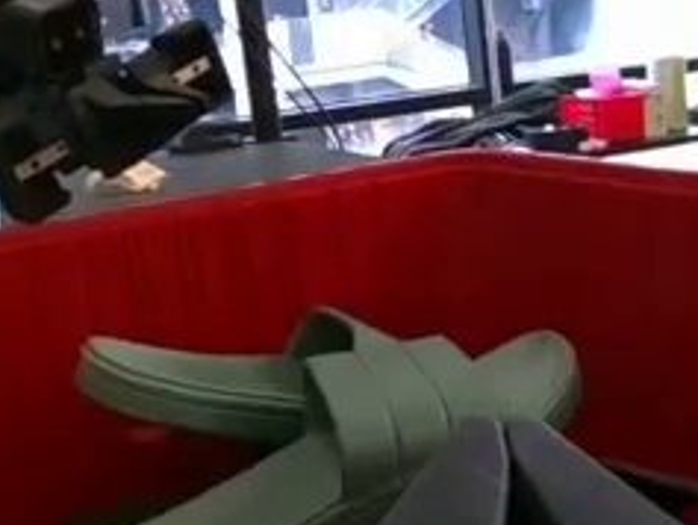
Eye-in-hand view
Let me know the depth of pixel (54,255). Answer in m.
Approximately 0.588 m
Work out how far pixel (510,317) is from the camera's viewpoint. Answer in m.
Approximately 0.651 m
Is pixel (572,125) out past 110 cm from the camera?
Yep
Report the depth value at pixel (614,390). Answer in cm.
Approximately 55.4 cm
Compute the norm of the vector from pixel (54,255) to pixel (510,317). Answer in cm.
Approximately 29.8 cm
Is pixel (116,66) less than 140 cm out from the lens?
Yep
